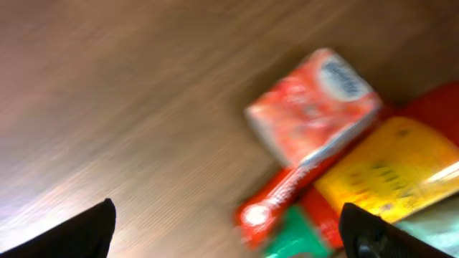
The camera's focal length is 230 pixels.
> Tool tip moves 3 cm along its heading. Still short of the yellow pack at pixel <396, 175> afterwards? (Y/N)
Y
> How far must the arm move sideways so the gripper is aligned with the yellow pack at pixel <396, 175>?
103 mm right, roughly.
